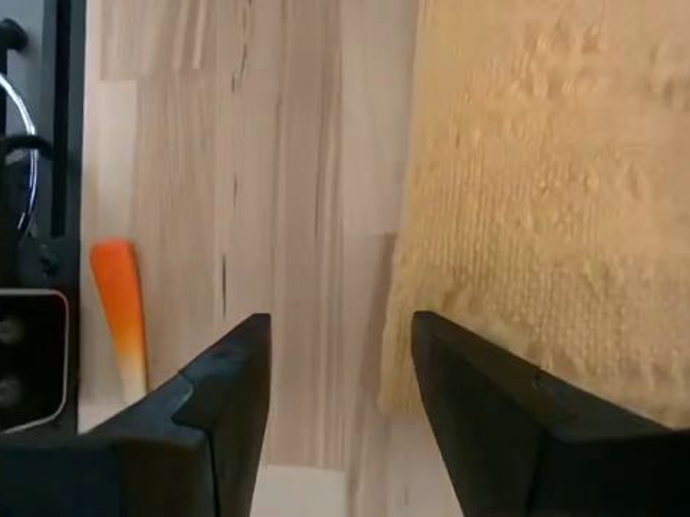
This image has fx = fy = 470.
The range from the camera to the spot at pixel [55, 108] is 16.3 centimetres.
Looking at the spot at pixel [473, 405] and the spot at pixel [436, 273], the one further back is the spot at pixel [436, 273].
From the viewpoint of this photo, the spot at pixel [130, 138] is 15.8 centimetres away.
The camera sees the spot at pixel [201, 372] at a depth of 7.1 centimetres.
